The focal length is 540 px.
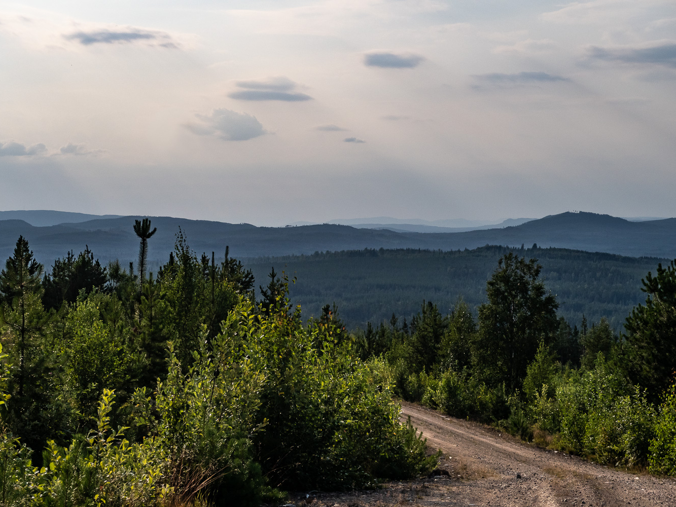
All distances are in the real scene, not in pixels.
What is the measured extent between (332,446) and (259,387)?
2.87 m

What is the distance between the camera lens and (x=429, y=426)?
24069 millimetres

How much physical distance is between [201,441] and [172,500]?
3.13 ft

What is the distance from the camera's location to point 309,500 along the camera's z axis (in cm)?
969

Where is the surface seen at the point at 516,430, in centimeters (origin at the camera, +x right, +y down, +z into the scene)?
(884, 880, 2705)

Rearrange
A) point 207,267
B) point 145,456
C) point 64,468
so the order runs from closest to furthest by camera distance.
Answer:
point 64,468
point 145,456
point 207,267

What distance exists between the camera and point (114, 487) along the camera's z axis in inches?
251

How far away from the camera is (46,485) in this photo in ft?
19.5

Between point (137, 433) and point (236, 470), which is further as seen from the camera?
point (137, 433)

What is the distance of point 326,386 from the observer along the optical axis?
11.5 meters

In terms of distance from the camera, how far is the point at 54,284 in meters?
43.8

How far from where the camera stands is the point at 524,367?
36806 mm

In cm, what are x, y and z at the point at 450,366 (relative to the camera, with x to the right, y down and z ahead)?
(829, 837, 4020)

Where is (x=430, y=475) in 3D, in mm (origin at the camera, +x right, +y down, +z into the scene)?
(2415, 5833, 14220)

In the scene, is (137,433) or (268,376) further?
(137,433)

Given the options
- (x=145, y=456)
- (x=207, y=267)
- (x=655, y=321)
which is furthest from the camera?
(x=207, y=267)

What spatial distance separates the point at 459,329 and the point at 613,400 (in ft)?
67.3

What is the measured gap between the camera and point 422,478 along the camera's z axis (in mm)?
13621

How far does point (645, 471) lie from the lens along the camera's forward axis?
17540 mm

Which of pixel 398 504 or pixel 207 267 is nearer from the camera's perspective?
pixel 398 504

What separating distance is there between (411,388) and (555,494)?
23.4m

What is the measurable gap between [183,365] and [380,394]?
714cm

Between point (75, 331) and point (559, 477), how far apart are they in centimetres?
1379
